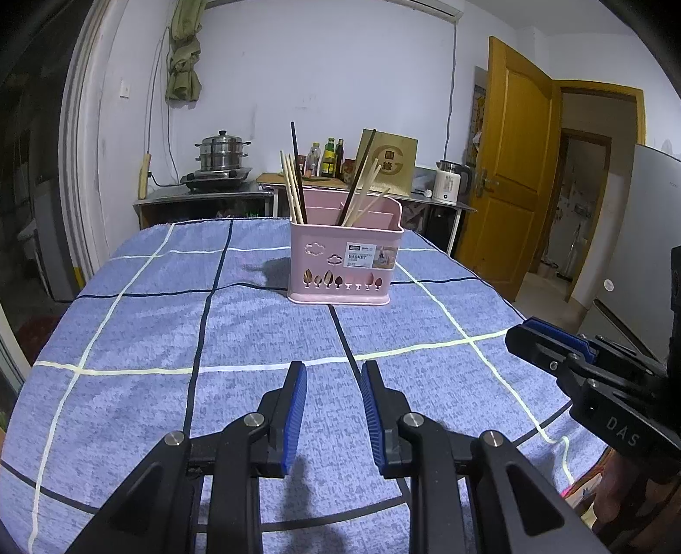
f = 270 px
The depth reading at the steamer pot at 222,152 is 116.8cm.
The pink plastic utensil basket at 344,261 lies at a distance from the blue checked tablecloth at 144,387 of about 27.8cm.
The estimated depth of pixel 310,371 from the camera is 25.1cm.
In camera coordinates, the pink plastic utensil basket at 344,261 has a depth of 34.6cm.
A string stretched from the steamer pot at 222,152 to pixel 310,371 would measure 130.9cm.
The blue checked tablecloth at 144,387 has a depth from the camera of 19.0cm.
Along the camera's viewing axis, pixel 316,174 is 157.8cm out.
